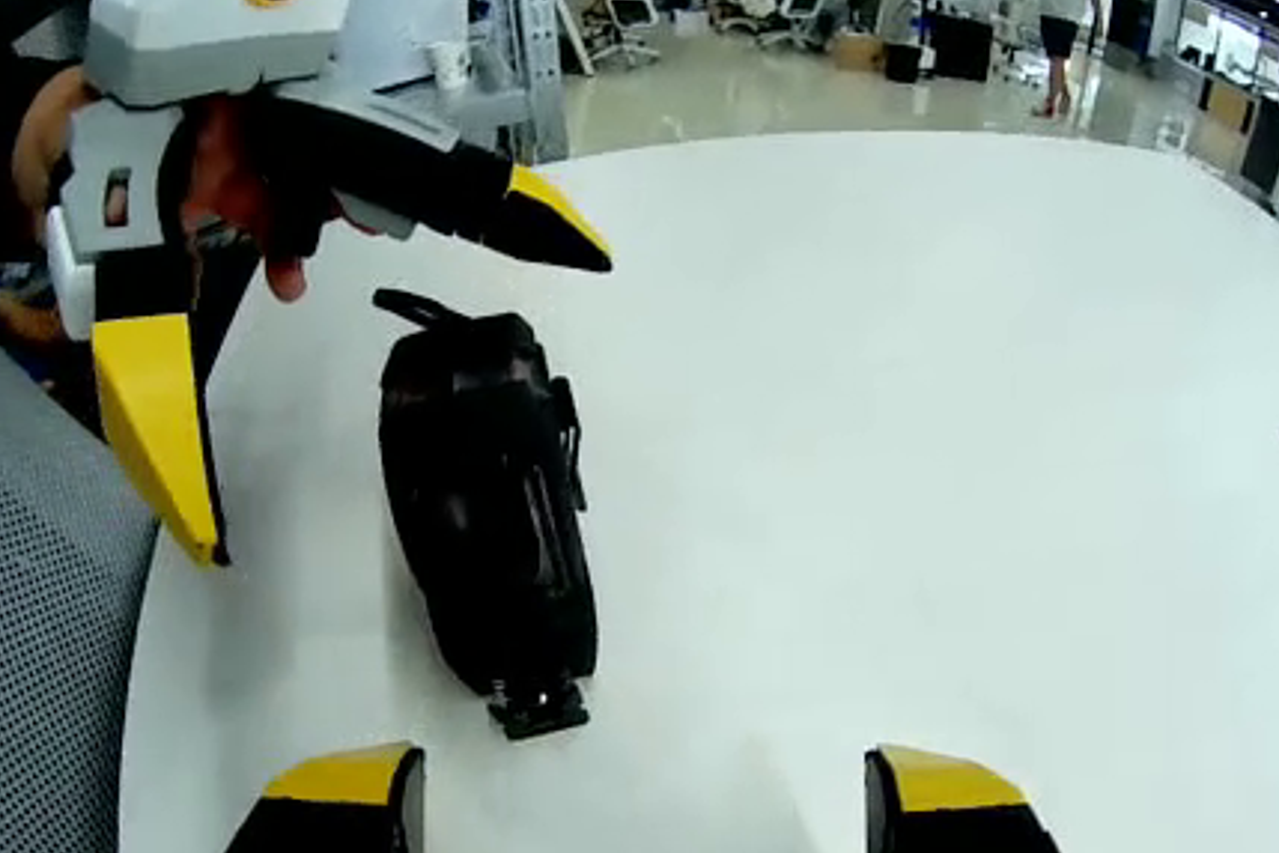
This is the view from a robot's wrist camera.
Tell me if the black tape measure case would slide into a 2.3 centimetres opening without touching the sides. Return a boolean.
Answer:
False
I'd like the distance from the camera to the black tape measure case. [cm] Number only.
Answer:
14.7
